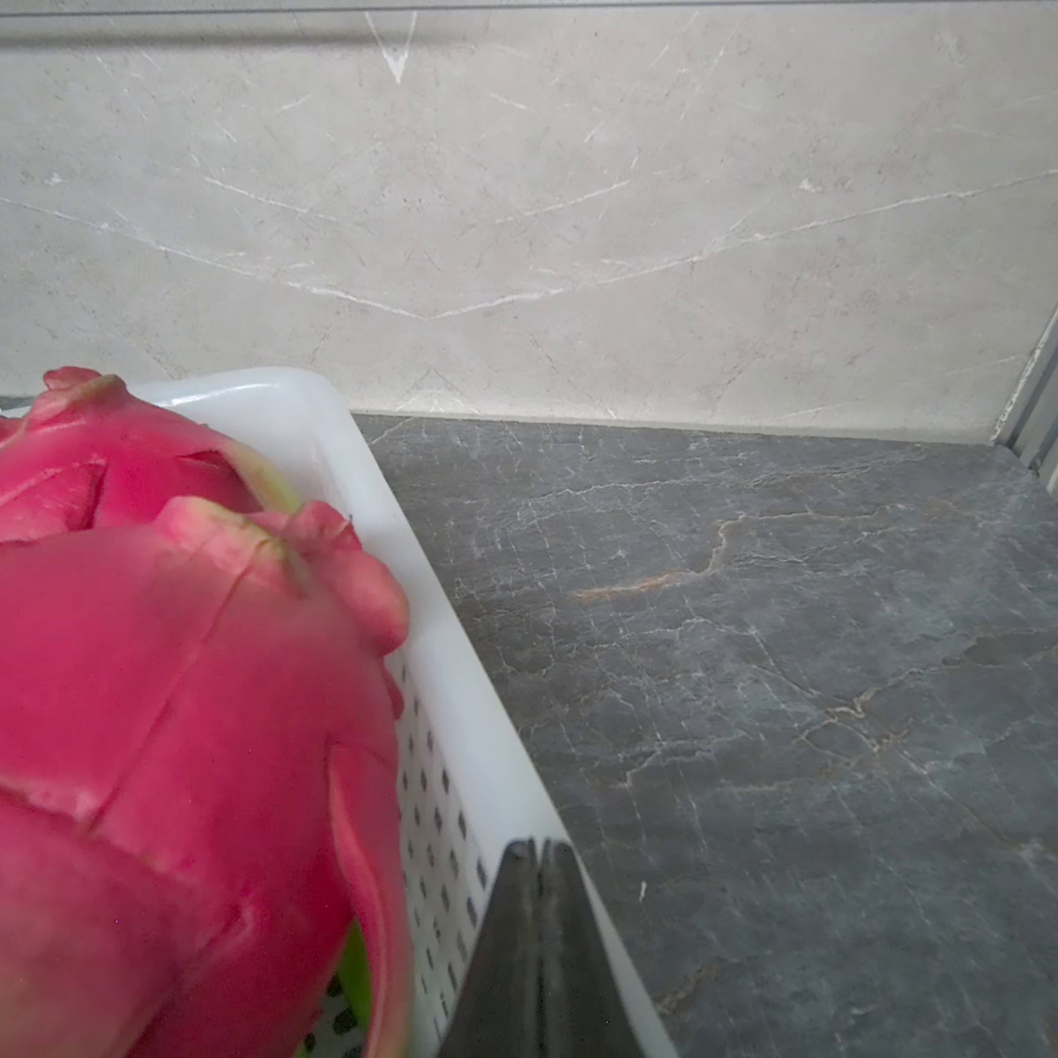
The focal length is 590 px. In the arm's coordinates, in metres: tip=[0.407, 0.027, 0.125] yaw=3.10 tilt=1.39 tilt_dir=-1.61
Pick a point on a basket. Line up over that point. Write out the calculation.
Basket: pixel (272, 390)
Spot straight below the gripper: below the picture
Gap right in the picture: about -0.098 m
Gap up in the picture: about 0.146 m
Picture right, in the arm's axes = (cos(yaw), sin(yaw)) = (cos(3.10), sin(3.10)) = (-0.999, 0.042)
Picture up, in the arm's axes = (-sin(yaw), cos(yaw)) = (-0.042, -0.999)
Move = gap right * picture right + gap up * picture up = -0.098 * (-0.999, 0.042) + 0.146 * (-0.042, -0.999) = (0.092, -0.150) m
New position = tip + move = (0.407, 0.027) + (0.092, -0.150) = (0.499, -0.123) m
Length of the move = sqrt(0.092^2 + (-0.150)^2) = 0.176 m
Lined up before the move (within 0.02 m)? 0.176 >= 0.02, so no
